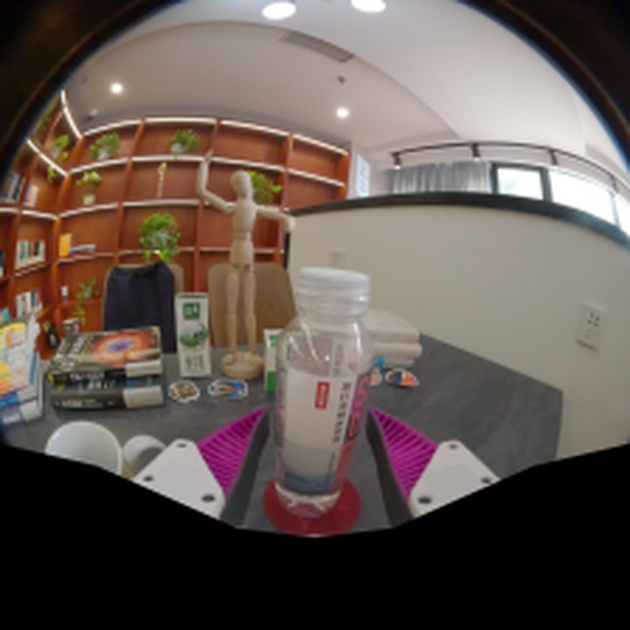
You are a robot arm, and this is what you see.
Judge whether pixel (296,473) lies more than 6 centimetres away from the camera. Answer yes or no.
yes

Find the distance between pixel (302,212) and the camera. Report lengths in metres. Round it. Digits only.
1.23

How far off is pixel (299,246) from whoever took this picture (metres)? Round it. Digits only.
1.28

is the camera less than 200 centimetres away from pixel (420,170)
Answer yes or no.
no

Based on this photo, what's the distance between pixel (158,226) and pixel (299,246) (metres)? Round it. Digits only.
1.44

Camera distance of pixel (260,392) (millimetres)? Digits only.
348

